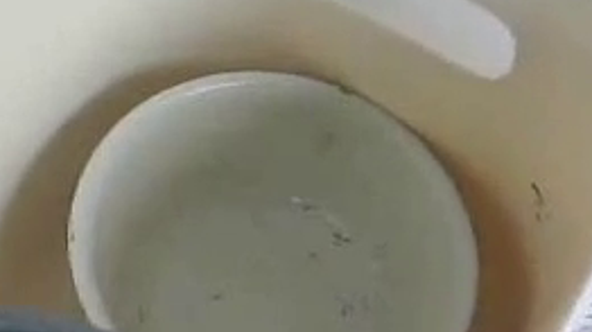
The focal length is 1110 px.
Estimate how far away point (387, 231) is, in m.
0.38
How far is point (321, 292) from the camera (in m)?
0.39
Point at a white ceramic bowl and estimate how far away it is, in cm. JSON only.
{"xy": [263, 226], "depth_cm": 39.6}
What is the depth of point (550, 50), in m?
0.31
